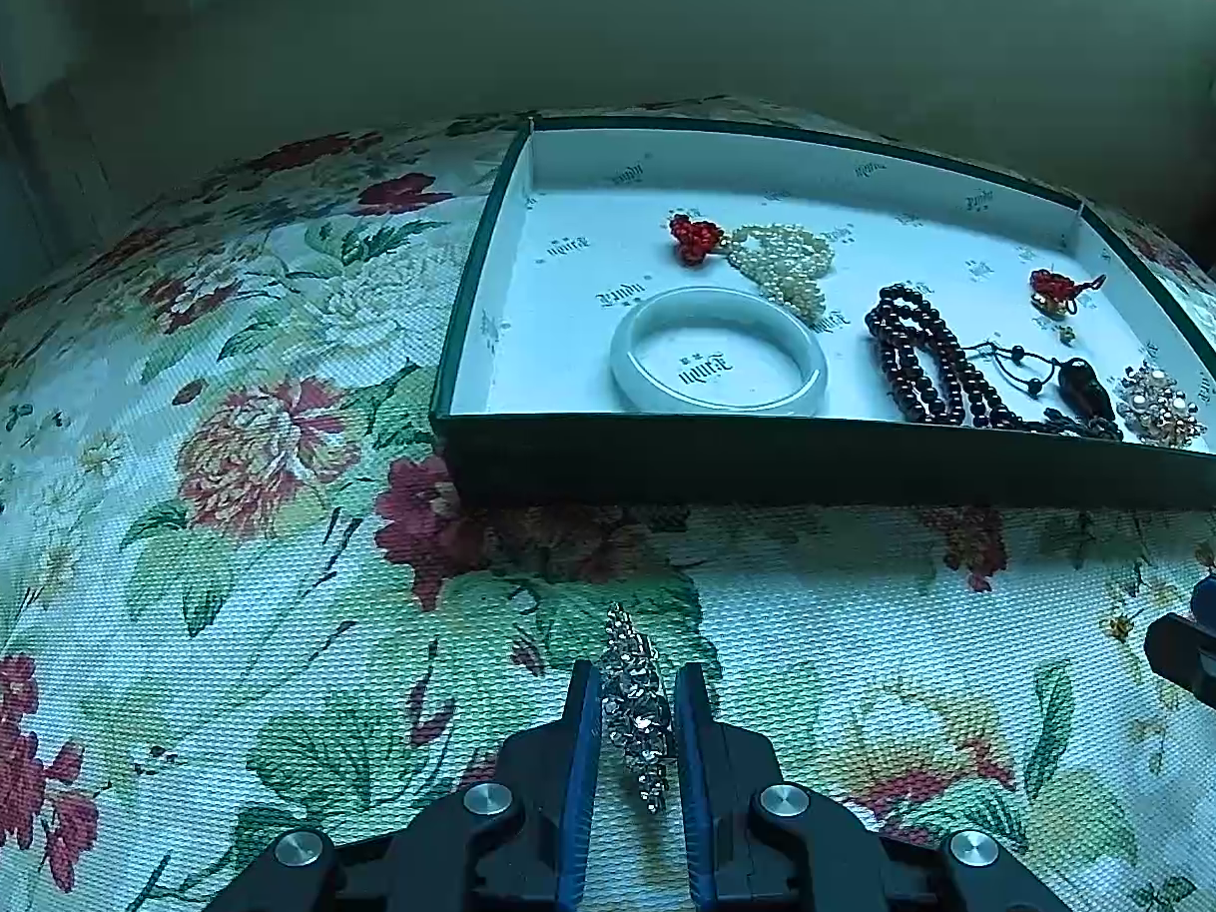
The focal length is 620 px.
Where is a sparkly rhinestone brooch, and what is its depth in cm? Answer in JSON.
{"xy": [637, 711], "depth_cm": 12.4}
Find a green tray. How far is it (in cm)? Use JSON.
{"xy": [840, 476], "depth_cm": 15.5}
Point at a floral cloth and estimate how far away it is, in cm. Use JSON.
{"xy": [241, 586], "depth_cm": 14.5}
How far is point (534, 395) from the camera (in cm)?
18.5
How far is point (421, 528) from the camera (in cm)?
15.8
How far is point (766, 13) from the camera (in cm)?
36.6
